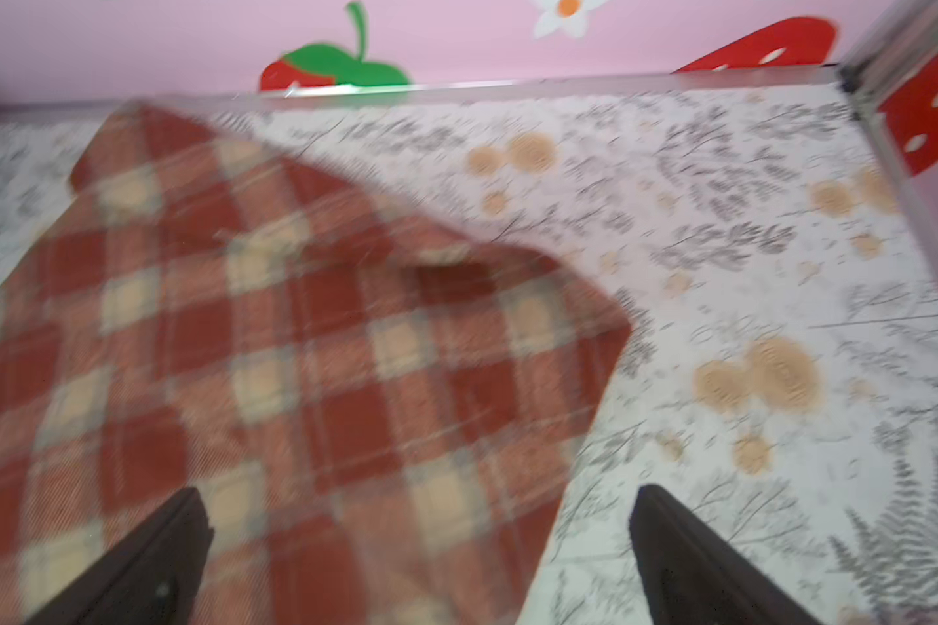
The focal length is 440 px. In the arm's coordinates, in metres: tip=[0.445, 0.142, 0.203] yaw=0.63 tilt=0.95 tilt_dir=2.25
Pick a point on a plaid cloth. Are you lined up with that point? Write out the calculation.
Plaid cloth: pixel (242, 334)
Where the gripper would land if lowered vertically: (437, 512)
Gap right in the picture ≈ -0.133 m
Gap up in the picture ≈ 0.103 m
Picture right, in the arm's axes = (cos(yaw), sin(yaw)) = (cos(0.63), sin(0.63)) = (0.808, 0.589)
Picture up, in the arm's axes = (-sin(yaw), cos(yaw)) = (-0.589, 0.808)
Move = gap right * picture right + gap up * picture up = -0.133 * (0.808, 0.589) + 0.103 * (-0.589, 0.808) = (-0.168, 0.005) m
Target = tip + move = (0.445, 0.142) + (-0.168, 0.005) = (0.277, 0.147) m
Length of the move = sqrt((-0.168)^2 + 0.005^2) = 0.168 m
Lined up (within 0.02 m)? 0.168 >= 0.02, so no
